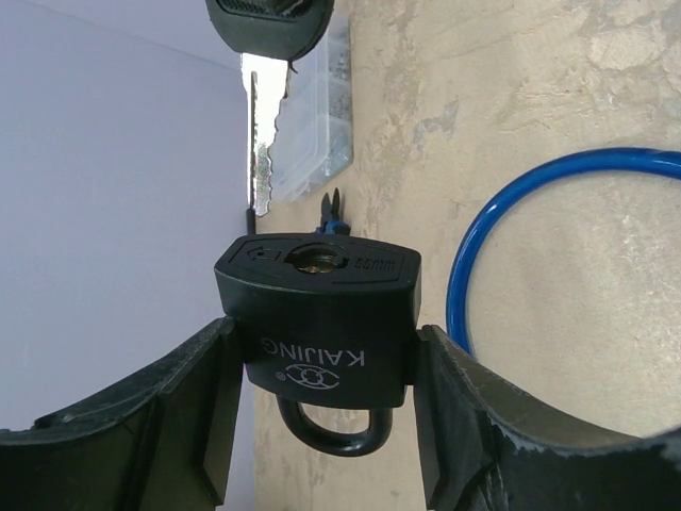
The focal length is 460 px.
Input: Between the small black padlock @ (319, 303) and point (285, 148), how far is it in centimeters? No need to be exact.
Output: roughly 46cm
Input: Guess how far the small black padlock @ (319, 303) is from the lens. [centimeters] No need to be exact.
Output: roughly 12cm
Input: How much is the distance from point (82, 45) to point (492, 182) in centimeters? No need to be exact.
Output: roughly 71cm
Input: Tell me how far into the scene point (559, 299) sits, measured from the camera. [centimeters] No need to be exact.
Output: roughly 26cm
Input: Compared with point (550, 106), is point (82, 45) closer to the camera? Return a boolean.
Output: false
